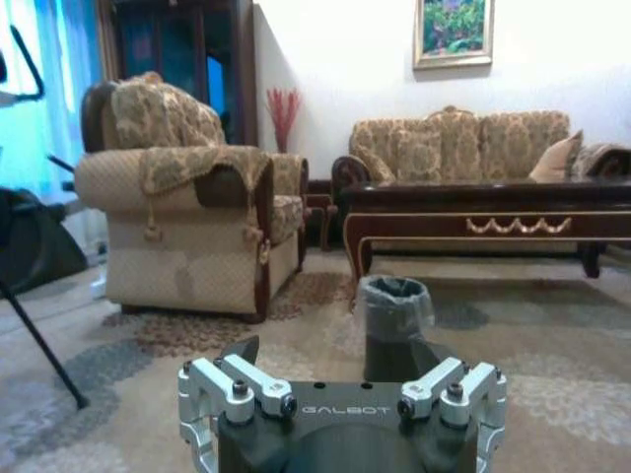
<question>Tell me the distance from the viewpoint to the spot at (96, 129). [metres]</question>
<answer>1.599 metres</answer>
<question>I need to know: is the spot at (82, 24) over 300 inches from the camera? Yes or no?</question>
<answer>no</answer>
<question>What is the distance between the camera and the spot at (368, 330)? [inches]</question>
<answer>44.5 inches</answer>
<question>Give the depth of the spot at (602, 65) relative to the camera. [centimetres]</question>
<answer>309.4 centimetres</answer>
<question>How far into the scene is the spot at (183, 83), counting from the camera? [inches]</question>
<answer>136.4 inches</answer>
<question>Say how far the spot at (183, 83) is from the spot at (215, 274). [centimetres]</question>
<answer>251.0 centimetres</answer>
